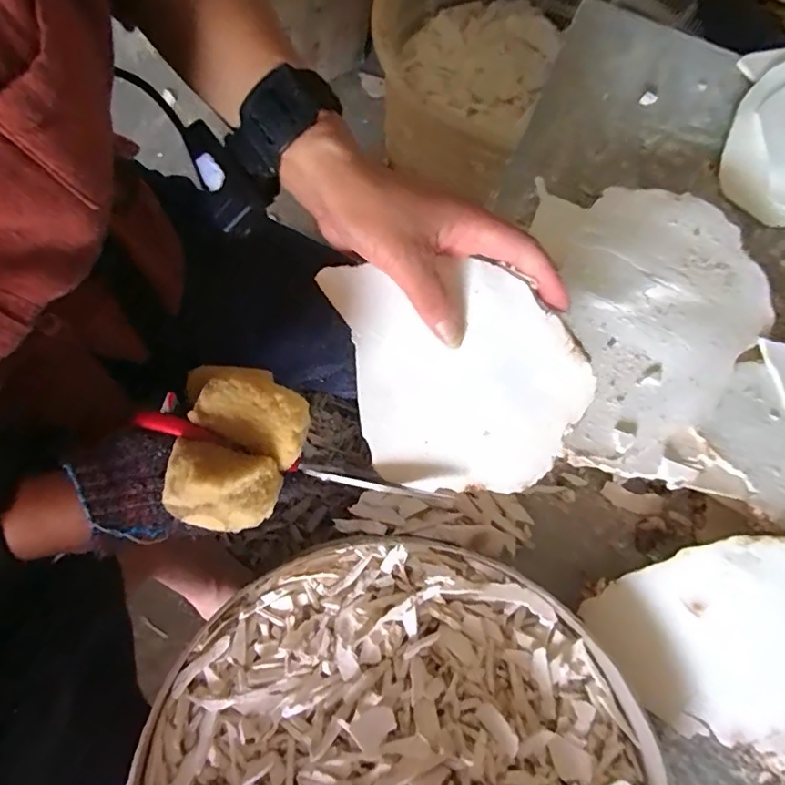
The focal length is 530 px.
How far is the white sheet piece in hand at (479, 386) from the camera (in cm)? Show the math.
Endpoints: (356, 379), (597, 379)
Physical span ≈ 14.1 cm
Span in the image = 597 - 356 = 241 px
Distance from the camera = focal length * physical span / span in the image = 530 * 14.1 / 241 = 31.0 cm
